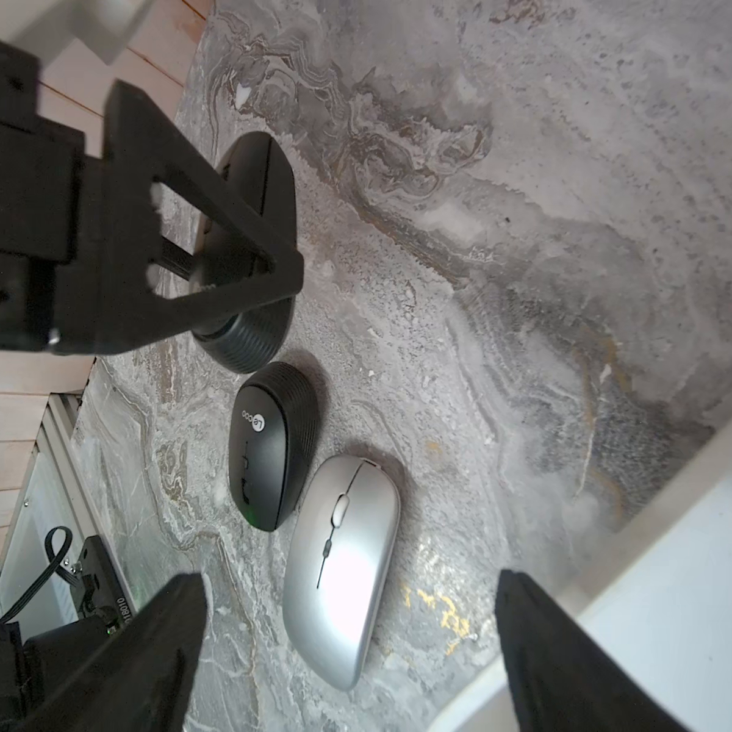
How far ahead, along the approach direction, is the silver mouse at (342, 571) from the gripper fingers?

Roughly 2.8 in ahead of the tips.

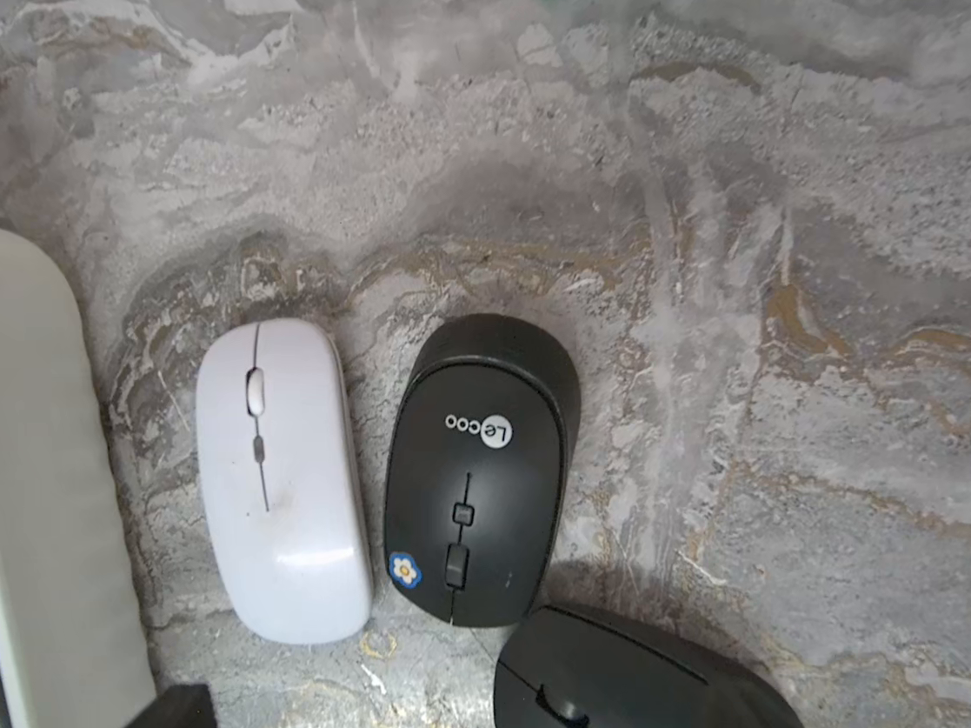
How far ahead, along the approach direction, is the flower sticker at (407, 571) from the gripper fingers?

Roughly 3.5 in ahead of the tips.

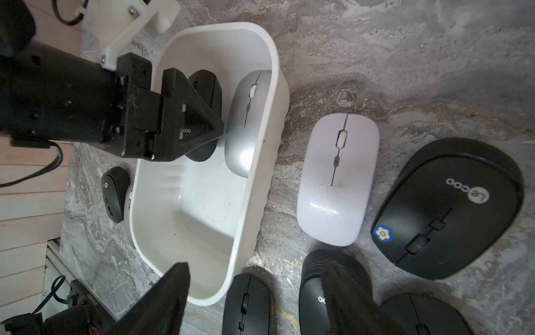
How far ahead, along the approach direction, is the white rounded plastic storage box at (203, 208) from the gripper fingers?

Roughly 5.7 in ahead of the tips.

